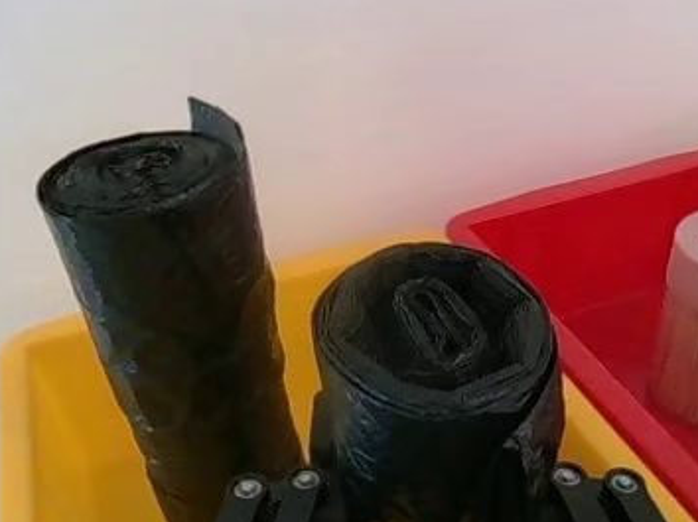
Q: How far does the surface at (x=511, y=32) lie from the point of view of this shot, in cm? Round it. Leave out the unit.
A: 39
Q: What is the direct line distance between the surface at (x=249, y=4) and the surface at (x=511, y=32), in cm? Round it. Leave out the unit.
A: 13
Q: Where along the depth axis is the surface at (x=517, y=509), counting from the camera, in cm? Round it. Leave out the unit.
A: 14
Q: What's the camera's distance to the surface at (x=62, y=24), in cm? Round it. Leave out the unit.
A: 32
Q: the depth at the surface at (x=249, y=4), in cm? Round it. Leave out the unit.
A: 34
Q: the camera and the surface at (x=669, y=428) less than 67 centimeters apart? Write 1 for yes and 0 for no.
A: 1
